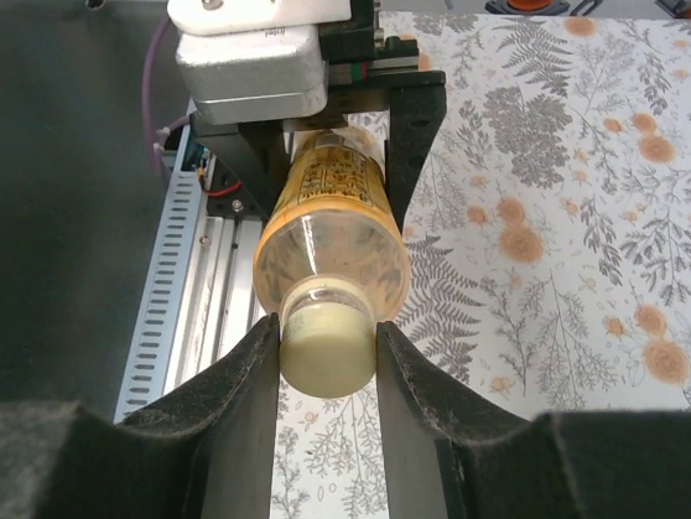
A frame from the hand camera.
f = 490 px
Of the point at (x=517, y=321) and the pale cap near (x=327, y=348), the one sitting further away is the point at (x=517, y=321).
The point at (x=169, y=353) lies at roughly 46cm from the camera.
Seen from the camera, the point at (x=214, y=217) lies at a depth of 53cm.
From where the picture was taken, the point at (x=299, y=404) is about 44cm away.
